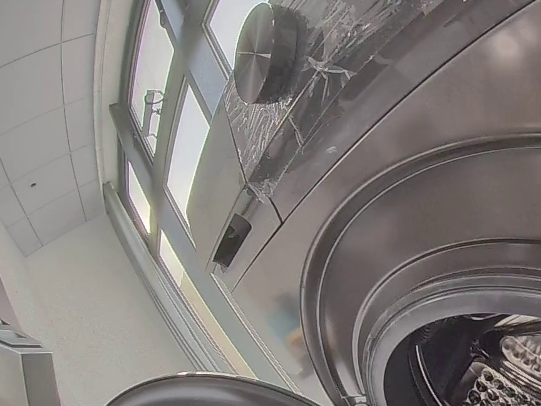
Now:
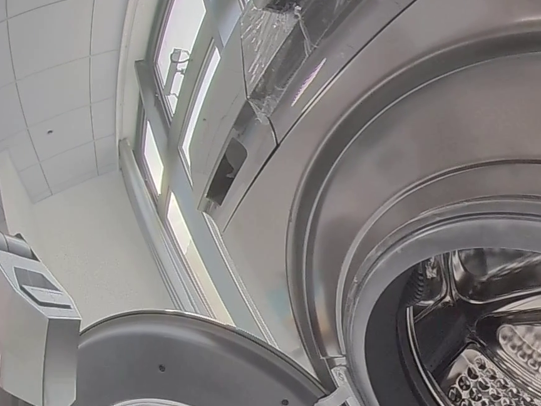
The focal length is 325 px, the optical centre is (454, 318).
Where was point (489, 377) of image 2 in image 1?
[497, 387]
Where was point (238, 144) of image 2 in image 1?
[242, 219]
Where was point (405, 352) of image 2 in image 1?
[418, 382]
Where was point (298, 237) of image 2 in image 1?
[310, 299]
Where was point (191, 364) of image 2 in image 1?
out of view
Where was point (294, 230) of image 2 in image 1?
[305, 293]
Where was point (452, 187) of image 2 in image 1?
[448, 262]
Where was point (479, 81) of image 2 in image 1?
[463, 175]
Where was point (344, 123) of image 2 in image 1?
[342, 207]
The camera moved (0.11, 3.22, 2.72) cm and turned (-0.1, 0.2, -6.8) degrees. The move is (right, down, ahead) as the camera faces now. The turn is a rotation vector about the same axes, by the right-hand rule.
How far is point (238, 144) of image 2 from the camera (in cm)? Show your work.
In image 1: (242, 219)
Lens distortion: too large to triangulate
Estimated depth ≈ 21.1 cm
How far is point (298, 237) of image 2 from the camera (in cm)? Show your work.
In image 1: (310, 299)
Lens distortion: too large to triangulate
Estimated depth ≈ 23.5 cm
